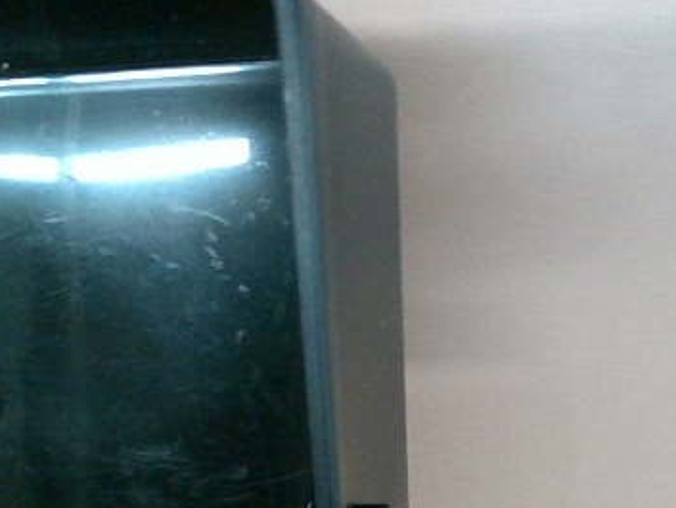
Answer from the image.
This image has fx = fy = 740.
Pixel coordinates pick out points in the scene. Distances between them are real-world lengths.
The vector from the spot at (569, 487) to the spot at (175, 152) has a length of 8.6 inches.
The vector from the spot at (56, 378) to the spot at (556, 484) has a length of 8.1 inches.
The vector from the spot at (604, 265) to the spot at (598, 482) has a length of 3.9 inches.
